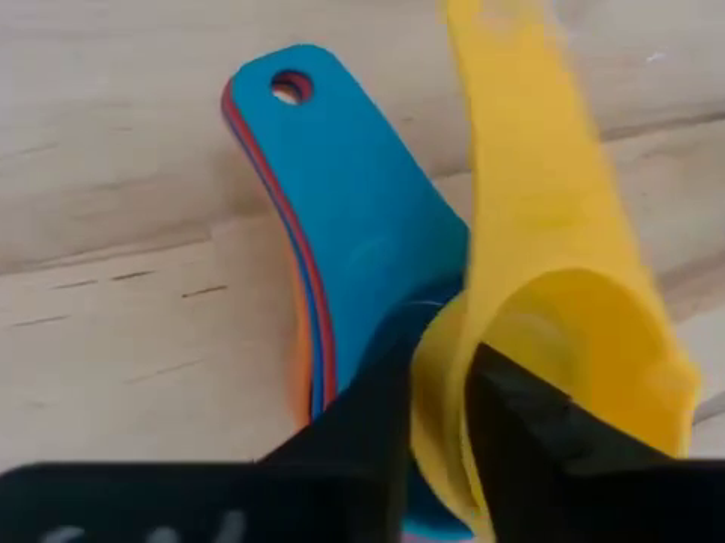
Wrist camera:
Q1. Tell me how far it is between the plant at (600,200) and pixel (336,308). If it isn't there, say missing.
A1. missing

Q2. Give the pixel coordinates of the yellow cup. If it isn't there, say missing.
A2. (565,302)

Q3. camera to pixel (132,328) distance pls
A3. 16.1 cm

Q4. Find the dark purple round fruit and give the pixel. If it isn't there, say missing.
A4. missing

